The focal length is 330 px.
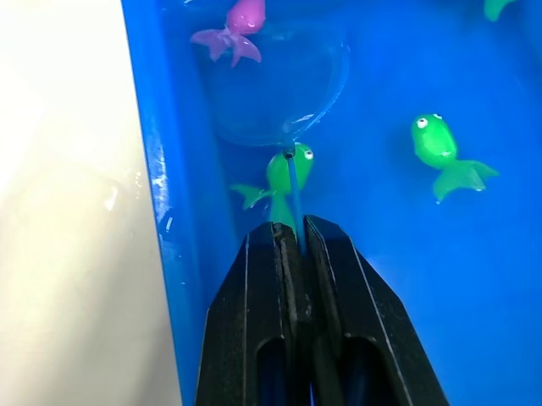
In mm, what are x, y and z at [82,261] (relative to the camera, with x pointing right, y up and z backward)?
(-95, -31, -165)

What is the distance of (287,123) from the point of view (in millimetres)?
154

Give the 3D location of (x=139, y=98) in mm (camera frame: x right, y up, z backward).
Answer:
(-38, 29, -95)

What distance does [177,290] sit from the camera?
8.0 cm

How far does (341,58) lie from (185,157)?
0.326 ft

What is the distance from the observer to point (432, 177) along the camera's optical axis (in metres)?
0.146

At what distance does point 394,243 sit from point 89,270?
0.146 meters

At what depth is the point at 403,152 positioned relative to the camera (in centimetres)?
14.8

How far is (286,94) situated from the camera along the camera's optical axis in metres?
0.158

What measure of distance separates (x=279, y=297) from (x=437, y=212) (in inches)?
4.31

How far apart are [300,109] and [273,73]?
0.022 metres

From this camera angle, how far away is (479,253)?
141mm

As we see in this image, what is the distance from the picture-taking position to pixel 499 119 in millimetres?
152

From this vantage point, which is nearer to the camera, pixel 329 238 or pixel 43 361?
pixel 329 238

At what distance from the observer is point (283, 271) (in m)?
0.069

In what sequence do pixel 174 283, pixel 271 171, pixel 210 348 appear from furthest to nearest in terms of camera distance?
pixel 271 171 → pixel 174 283 → pixel 210 348

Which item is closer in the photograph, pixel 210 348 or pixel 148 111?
pixel 210 348

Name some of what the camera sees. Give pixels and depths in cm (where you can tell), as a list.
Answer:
- net (279, 84)
- pink fish (233, 25): 15.3 cm
